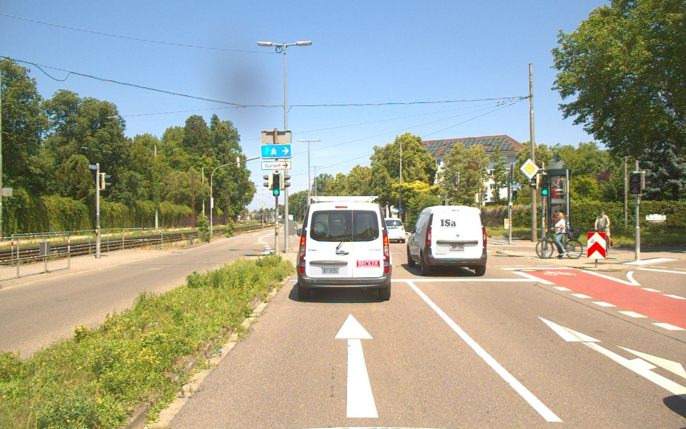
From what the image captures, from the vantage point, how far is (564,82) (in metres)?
36.9

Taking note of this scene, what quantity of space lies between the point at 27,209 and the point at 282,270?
3337cm

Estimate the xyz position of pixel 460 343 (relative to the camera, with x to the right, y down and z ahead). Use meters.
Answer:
(1.46, 1.53, 7.23)

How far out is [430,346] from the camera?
7.17 metres

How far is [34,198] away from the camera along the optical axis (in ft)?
141

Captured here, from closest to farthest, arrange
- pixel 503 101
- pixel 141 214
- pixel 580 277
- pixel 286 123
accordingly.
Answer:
pixel 580 277
pixel 286 123
pixel 503 101
pixel 141 214

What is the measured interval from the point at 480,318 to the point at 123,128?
64288 mm

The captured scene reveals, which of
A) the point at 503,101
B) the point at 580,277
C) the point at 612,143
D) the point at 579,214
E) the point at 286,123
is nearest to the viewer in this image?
the point at 580,277

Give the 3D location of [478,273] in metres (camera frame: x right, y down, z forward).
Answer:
(3.72, 1.52, 15.90)

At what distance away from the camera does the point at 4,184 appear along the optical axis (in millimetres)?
40610

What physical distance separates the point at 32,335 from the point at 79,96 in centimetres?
6170

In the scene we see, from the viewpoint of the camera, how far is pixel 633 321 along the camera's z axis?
29.2 ft

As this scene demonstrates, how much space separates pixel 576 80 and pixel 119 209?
150ft

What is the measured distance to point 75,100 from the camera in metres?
61.8

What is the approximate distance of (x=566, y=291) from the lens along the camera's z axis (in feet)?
40.5

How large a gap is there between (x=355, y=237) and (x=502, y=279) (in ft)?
18.6

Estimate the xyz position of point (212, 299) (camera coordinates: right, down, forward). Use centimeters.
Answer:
(-204, 127, 918)

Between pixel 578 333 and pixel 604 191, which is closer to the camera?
pixel 578 333

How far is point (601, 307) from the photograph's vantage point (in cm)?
1033

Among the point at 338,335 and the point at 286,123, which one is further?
the point at 286,123

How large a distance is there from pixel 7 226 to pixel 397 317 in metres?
38.4

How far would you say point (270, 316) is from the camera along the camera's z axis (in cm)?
906

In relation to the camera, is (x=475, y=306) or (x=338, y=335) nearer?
(x=338, y=335)
